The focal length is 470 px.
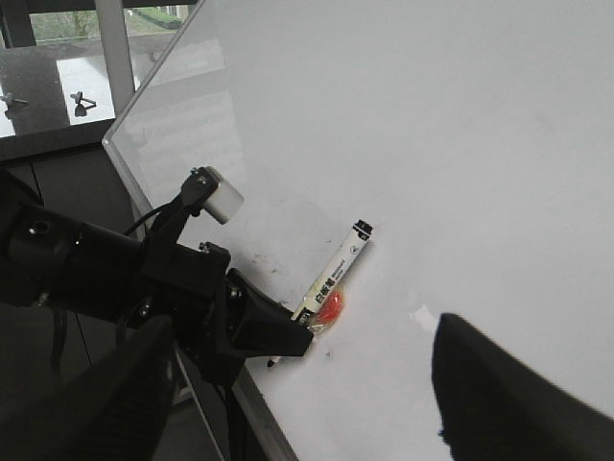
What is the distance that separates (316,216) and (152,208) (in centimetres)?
28.9

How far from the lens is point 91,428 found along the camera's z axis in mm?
72

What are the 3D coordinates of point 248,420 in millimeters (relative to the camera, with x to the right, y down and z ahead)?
(-49, 158, 375)

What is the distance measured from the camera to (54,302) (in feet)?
0.94

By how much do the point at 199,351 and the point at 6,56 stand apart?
1.25 m

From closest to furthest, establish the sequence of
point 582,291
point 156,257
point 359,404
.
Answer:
1. point 582,291
2. point 156,257
3. point 359,404

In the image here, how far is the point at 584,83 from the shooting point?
1.004ft

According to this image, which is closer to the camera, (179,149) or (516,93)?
(516,93)

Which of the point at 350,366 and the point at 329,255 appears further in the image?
the point at 329,255

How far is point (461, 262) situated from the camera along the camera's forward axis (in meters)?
0.32

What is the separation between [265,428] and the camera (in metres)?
0.37

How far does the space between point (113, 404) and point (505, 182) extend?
29.2 centimetres

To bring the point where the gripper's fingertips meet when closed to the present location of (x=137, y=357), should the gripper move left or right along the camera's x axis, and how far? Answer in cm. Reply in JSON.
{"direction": "left", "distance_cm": 3.4}

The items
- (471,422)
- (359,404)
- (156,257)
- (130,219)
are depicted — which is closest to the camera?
(471,422)

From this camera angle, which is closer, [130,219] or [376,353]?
[376,353]

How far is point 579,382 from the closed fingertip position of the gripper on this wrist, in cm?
20.0

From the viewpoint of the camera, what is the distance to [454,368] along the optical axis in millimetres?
104

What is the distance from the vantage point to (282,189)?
0.46 m

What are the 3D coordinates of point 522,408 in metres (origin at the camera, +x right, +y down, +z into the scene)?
(0.033, 0.030, 0.075)

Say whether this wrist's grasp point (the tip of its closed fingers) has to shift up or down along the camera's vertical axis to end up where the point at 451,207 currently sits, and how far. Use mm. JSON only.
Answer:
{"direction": "up", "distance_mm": 41}

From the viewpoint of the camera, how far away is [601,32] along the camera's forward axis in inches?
12.26

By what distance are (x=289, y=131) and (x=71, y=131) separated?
21.88 inches

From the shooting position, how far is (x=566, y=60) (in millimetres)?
320

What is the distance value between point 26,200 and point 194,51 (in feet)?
1.60

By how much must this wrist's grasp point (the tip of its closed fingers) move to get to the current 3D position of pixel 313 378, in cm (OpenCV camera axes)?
(0.1, 8.8, 24.0)

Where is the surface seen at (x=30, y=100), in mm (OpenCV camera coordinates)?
(-555, -237, 938)

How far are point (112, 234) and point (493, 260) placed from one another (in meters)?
0.24
